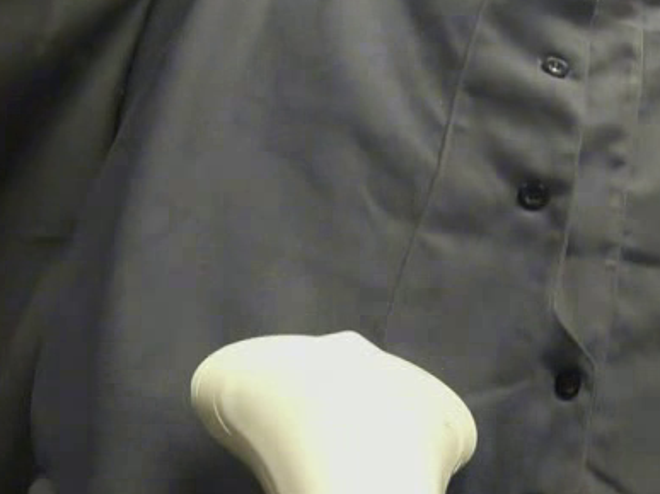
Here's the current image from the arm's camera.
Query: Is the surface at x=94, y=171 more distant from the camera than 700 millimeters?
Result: yes
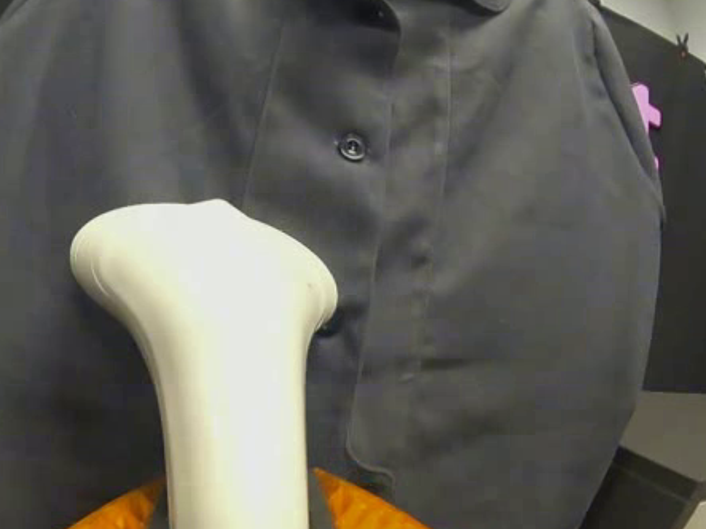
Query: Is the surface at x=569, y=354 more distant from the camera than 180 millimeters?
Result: yes
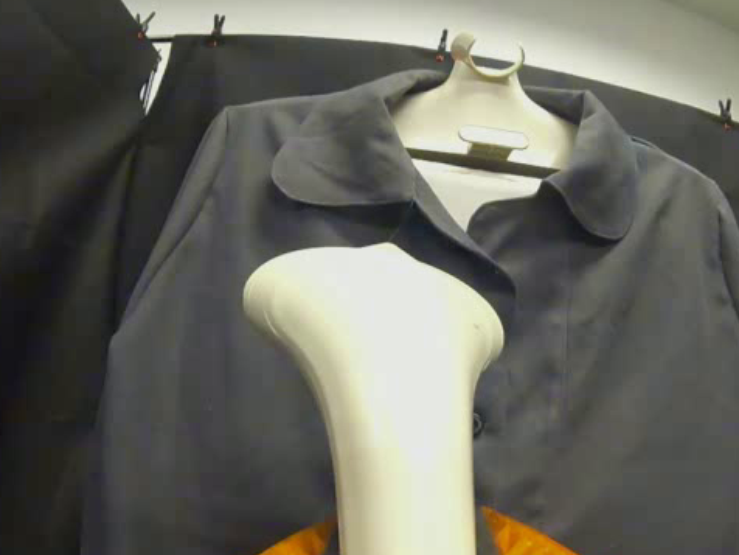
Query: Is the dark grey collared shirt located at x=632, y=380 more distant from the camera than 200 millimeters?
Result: yes
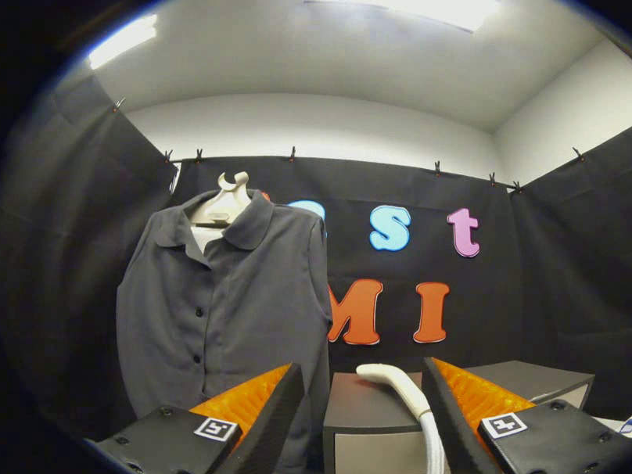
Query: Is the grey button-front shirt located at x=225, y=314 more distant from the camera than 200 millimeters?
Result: yes
